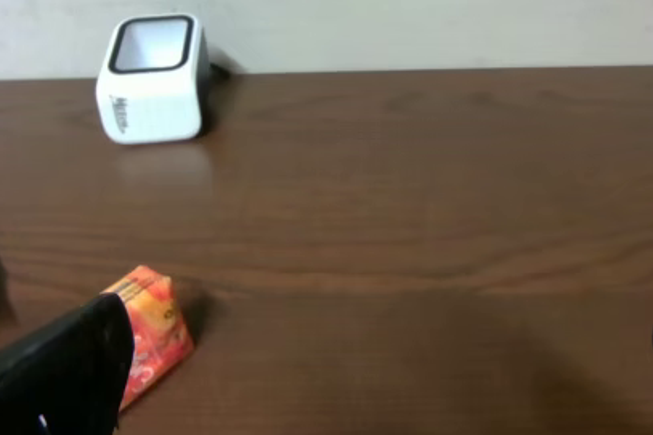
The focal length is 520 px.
If the camera had to face the orange snack pack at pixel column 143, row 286 squarely, which way would it rotate, left or right?
Answer:
Left.
Taking min over x of the image's centre point and the orange snack pack, which would be picked, the object or the centre?
Answer:
The object.
